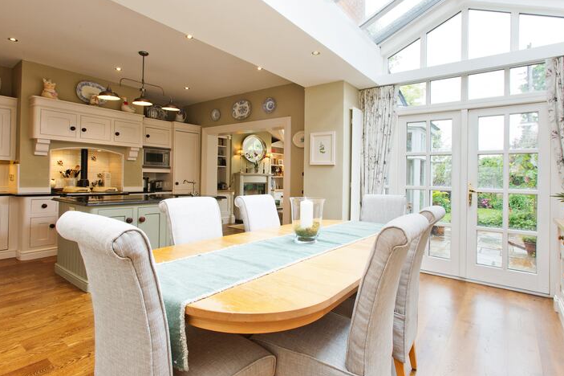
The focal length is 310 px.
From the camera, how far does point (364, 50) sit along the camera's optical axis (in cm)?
351

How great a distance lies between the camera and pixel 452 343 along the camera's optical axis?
2146 mm

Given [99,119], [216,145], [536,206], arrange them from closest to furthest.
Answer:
[536,206], [99,119], [216,145]

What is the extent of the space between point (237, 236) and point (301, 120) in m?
2.82

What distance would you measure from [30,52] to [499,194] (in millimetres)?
5833

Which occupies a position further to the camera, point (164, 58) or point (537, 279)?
point (164, 58)

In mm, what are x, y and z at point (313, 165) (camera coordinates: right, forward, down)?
(414, 4027, -293)

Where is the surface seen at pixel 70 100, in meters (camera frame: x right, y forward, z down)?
(-3.14, 4.62, -1.30)

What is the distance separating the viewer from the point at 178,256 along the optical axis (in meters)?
1.52

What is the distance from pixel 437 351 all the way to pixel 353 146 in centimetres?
240

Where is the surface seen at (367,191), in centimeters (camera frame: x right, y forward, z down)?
(110, 388, 4)

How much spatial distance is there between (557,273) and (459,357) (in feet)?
5.41

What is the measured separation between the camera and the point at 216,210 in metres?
2.16

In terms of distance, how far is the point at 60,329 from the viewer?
2333mm

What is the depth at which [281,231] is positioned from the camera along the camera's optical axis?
7.26 feet

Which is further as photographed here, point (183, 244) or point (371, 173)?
point (371, 173)

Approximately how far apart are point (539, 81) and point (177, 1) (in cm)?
343

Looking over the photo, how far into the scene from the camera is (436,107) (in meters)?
3.54

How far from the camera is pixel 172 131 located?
5.86 meters

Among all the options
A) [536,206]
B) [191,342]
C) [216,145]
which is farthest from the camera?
[216,145]

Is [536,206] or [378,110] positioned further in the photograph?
[378,110]

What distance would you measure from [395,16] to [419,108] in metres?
1.12

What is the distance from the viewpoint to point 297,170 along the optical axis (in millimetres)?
4494
